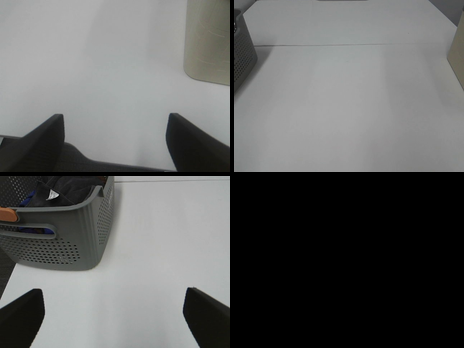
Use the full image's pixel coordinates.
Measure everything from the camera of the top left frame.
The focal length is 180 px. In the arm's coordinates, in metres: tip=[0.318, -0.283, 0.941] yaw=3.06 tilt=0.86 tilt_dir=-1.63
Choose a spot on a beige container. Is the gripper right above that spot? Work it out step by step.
Beige container: at (208, 39)
Going straight down, the gripper lands at: (115, 158)
Offset right in the image ≈ 0.154 m
Offset up in the image ≈ 0.170 m
Image right, in the arm's axes = (cos(yaw), sin(yaw)) = (cos(3.06), sin(3.06)) = (-0.997, 0.082)
Image up, in the arm's axes = (-sin(yaw), cos(yaw)) = (-0.082, -0.997)
Move = offset right × image right + offset up × image up = 0.154 × (-0.997, 0.082) + 0.170 × (-0.082, -0.997) = (-0.167, -0.157) m
Goal = tip + move = (0.318, -0.283) + (-0.167, -0.157) = (0.151, -0.440) m
Length of the move = √((-0.167)² + (-0.157)²) = 0.229 m
Lined up (within 0.02 m)? 0.229 ≥ 0.02, so no
